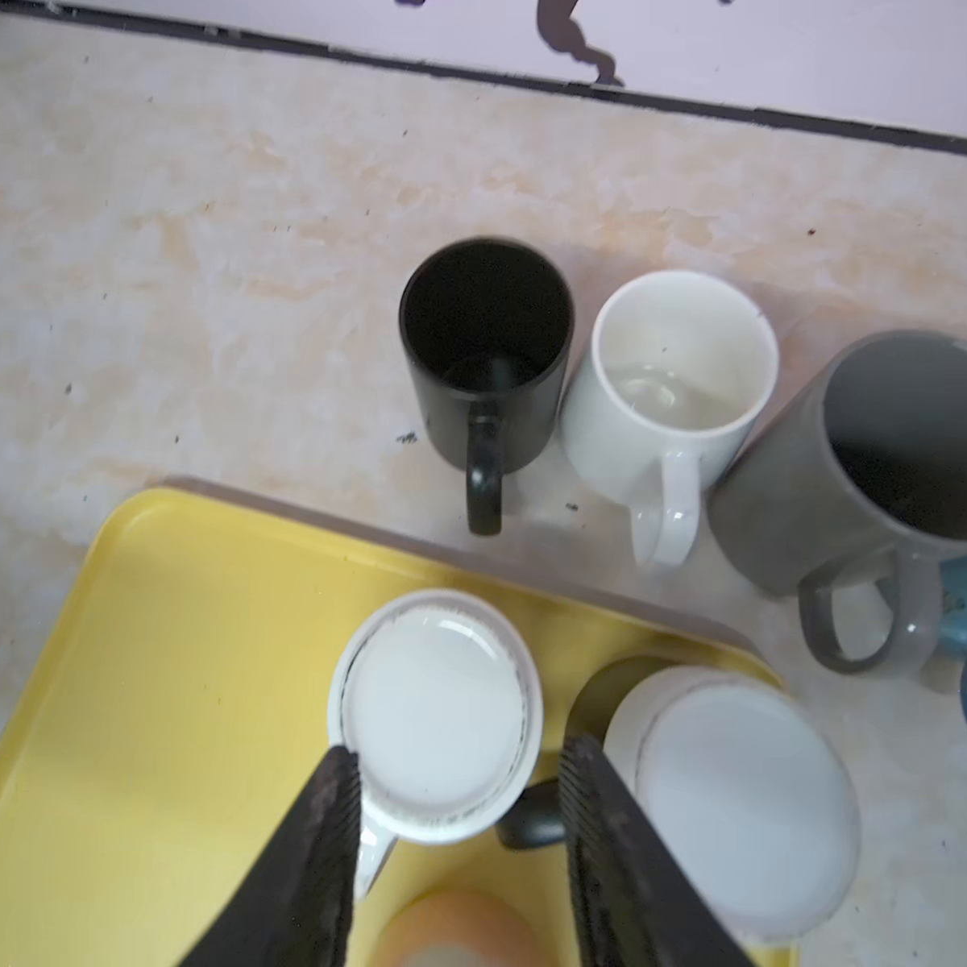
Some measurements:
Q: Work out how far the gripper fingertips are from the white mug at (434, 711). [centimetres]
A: Roughly 11.4 centimetres.
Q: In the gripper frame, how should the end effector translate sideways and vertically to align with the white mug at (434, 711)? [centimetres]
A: Left: 0.7 centimetres and down: 8.2 centimetres.
